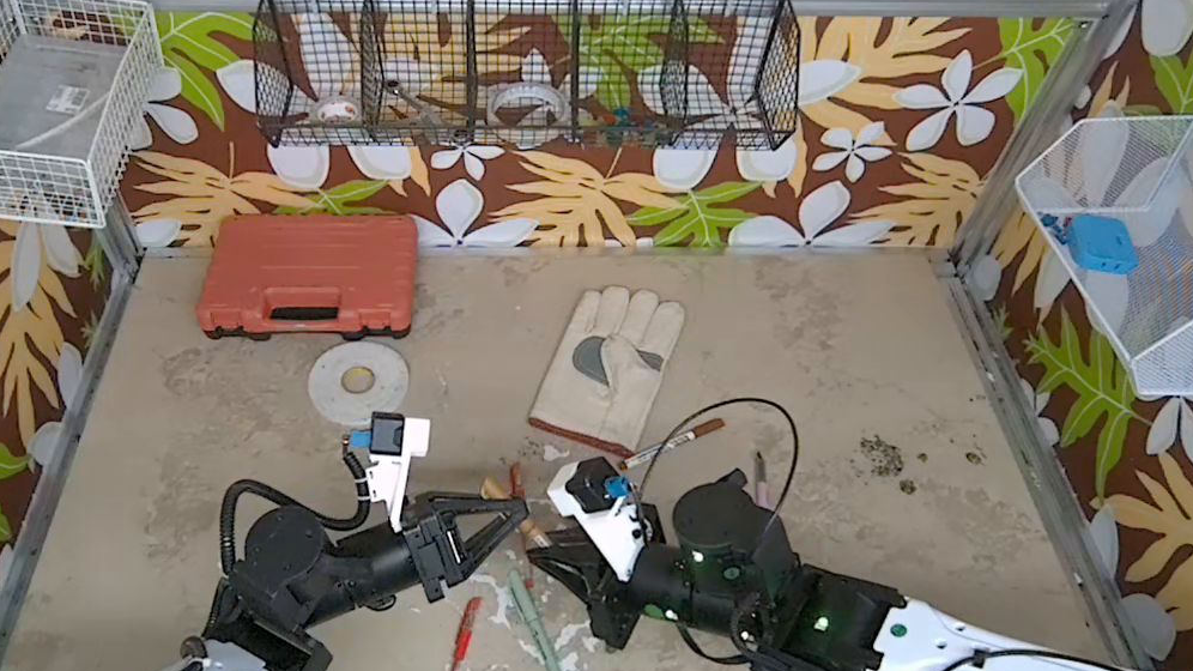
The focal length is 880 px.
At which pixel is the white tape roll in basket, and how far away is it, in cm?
(527, 108), 110.3 cm
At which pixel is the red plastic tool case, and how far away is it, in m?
(329, 276), 1.163 m
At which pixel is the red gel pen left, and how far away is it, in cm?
(473, 609), 90.6 cm
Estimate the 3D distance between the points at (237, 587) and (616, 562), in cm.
27.3
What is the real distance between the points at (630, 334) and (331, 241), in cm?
42.6
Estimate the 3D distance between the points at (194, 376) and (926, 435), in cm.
89.3
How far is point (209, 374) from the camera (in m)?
1.097
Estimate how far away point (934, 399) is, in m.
1.073
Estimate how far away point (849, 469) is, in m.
1.017
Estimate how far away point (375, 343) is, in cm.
111.2
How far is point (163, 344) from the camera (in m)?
1.135
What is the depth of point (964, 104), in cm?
108.3
